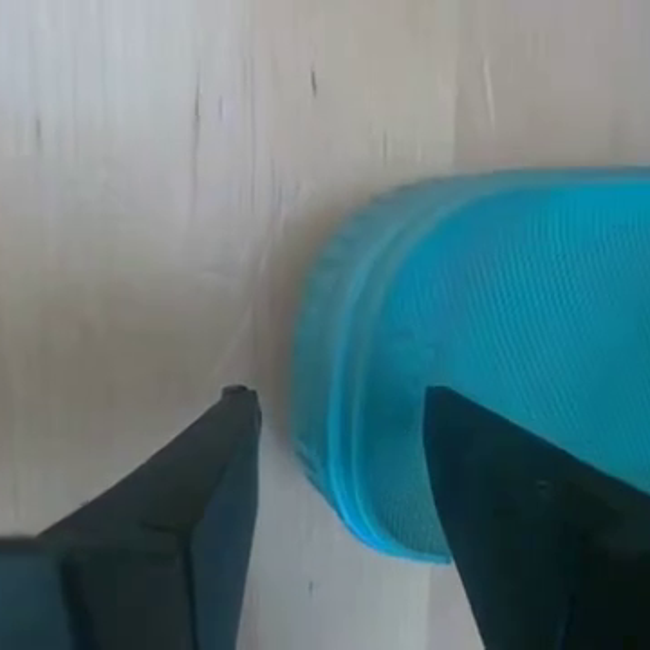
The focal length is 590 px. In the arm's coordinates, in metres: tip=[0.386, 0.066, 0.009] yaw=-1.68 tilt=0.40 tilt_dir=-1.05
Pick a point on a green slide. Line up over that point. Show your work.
Green slide: at (336, 461)
Going straight down, the gripper lands at: (345, 421)
Gap right in the picture ≈ -0.001 m
Gap up in the picture ≈ -0.008 m
Picture right, in the arm's axes = (cos(yaw), sin(yaw)) = (cos(-1.68), sin(-1.68)) = (-0.109, -0.994)
Picture up, in the arm's axes = (-sin(yaw), cos(yaw)) = (0.994, -0.109)
Move = gap right · picture right + gap up · picture up = -0.001 · (-0.109, -0.994) + (-0.008) · (0.994, -0.109) = (-0.008, 0.002) m
New position = tip + move = (0.386, 0.066) + (-0.008, 0.002) = (0.378, 0.068) m
Distance to move = √((-0.008)² + 0.002²) = 0.008 m
Lined up before moving (within 0.02 m)? 0.008 < 0.02, so yes
